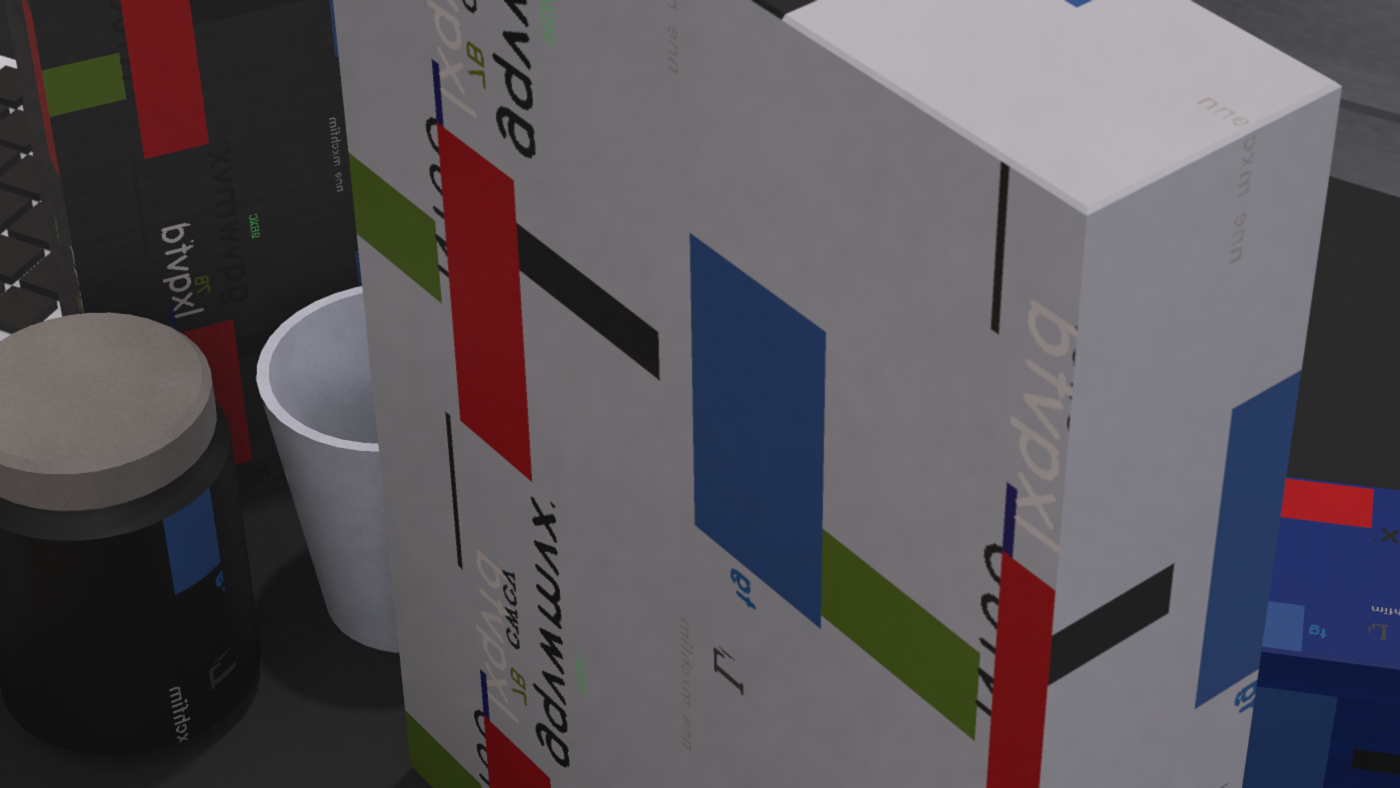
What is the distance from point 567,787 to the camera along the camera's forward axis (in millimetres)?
680

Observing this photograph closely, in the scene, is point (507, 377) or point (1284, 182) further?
point (507, 377)

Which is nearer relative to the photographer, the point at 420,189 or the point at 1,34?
the point at 420,189

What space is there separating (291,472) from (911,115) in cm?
32.2

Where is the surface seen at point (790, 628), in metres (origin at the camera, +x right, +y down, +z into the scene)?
(0.017, 0.044, 0.567)

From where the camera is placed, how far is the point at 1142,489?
19.36 inches

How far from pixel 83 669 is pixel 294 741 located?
0.195ft

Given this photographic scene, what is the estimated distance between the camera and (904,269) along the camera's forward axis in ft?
1.600

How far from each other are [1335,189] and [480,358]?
40.4 cm

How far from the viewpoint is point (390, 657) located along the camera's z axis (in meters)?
0.784

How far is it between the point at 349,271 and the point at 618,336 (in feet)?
0.814

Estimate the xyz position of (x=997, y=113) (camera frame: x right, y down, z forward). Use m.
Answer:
(0.046, -0.043, 0.464)

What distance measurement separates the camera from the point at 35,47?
73.5 centimetres

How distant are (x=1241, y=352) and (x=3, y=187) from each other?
1.749 feet

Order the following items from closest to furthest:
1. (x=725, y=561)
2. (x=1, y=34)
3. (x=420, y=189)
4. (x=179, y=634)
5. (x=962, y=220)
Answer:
(x=962, y=220) → (x=725, y=561) → (x=420, y=189) → (x=179, y=634) → (x=1, y=34)

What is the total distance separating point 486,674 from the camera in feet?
2.268

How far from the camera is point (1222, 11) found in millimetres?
1530

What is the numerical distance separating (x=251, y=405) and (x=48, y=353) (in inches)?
3.98

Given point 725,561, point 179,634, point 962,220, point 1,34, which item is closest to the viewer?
point 962,220

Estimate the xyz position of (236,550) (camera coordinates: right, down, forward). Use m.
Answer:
(-0.114, 0.038, 0.743)

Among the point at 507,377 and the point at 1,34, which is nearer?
the point at 507,377

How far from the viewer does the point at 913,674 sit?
21.15 inches

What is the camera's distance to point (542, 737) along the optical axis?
680 mm
